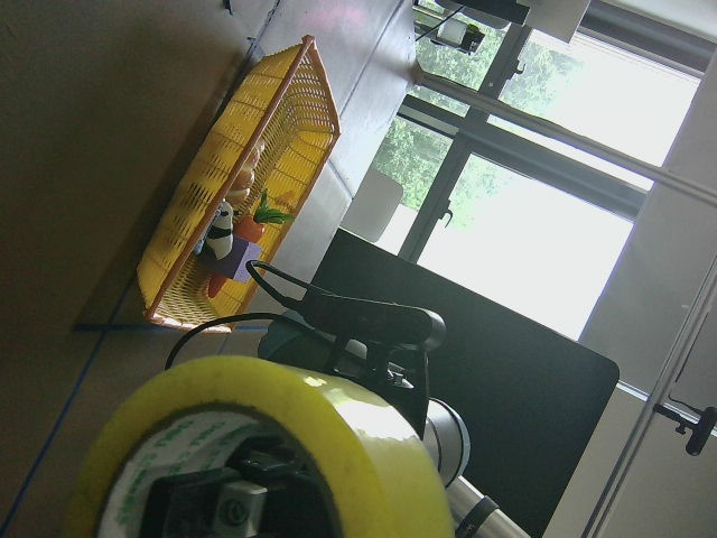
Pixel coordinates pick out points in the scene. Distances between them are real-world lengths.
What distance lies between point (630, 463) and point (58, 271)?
131.0 cm

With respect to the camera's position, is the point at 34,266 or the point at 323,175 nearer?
the point at 34,266

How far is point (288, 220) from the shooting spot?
860mm

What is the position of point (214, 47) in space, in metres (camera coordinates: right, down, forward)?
(-0.162, -0.252, 0.584)

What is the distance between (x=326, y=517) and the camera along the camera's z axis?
0.17 metres

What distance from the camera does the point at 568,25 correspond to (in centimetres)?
132.7

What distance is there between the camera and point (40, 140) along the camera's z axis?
0.43 m

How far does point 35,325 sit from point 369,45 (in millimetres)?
786

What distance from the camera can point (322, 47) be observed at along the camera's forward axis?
0.84 metres

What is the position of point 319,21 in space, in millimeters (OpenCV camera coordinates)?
(-59, -379, 789)

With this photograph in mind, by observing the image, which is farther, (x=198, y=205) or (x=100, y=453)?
(x=198, y=205)

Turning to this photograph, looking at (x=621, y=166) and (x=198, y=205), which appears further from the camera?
(x=621, y=166)

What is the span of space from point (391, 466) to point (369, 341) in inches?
8.55

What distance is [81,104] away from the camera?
1.473ft

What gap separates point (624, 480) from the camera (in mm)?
1268

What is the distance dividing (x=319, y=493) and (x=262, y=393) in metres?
0.04

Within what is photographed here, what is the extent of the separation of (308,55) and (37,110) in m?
0.35

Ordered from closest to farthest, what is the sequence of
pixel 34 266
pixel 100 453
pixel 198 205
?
pixel 100 453 < pixel 34 266 < pixel 198 205

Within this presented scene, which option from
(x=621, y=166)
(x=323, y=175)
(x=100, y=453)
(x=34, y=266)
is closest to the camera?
(x=100, y=453)

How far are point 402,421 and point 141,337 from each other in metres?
0.62

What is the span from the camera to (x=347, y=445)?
15.1cm

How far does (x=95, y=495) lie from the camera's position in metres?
0.18

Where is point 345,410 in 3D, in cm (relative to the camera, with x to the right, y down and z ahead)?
(-0.4, 4.3, 16.1)
